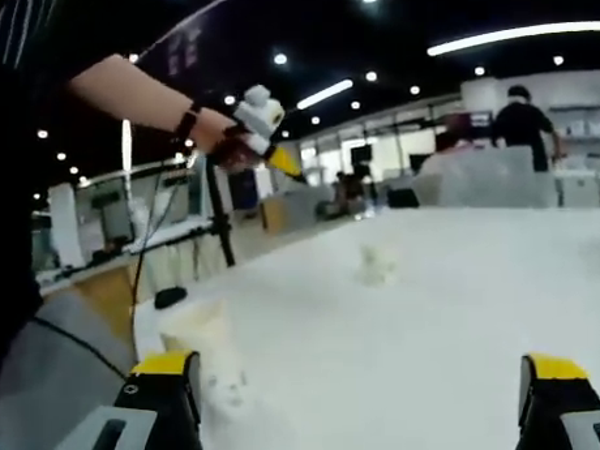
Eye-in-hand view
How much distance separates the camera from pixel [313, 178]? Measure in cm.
Close to 581.7 cm.
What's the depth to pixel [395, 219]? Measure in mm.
Around 1063 mm.
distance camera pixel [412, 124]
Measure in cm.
Roughly 519.2 cm from the viewpoint.
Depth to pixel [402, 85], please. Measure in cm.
Looks like 447.0 cm.
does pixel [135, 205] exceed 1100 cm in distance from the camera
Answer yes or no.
No
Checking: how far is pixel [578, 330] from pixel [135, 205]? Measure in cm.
I'd say 675.9 cm.
